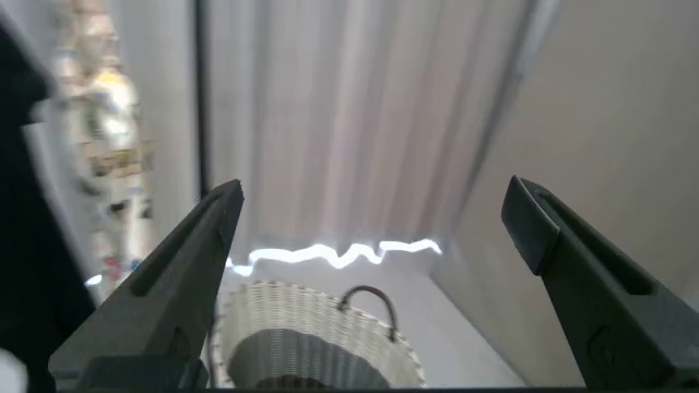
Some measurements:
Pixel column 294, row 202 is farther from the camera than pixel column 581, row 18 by 46.2 cm.
